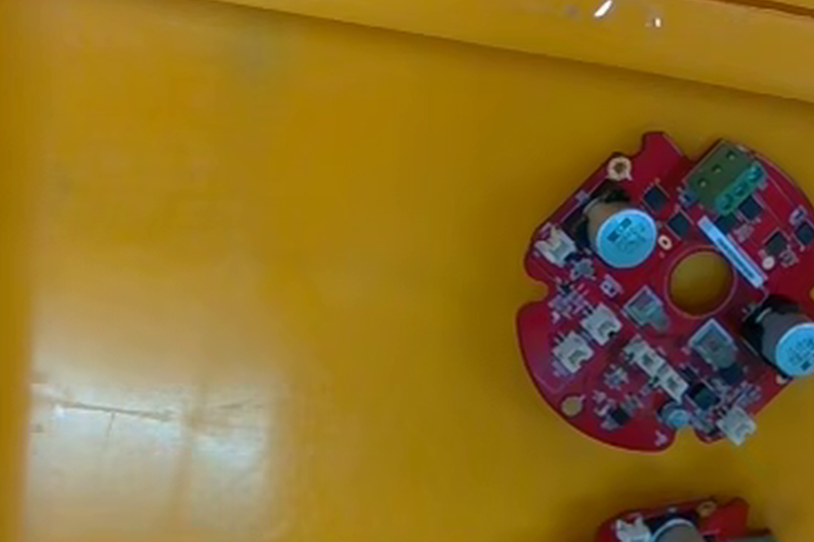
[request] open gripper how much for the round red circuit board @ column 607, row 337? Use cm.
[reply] approx. 8.9 cm
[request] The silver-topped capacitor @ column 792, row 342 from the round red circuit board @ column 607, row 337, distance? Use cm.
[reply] approx. 4.9 cm
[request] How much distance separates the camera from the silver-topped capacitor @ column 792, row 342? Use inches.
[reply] approx. 9.2 in
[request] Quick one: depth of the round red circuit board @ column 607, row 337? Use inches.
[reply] approx. 9.3 in
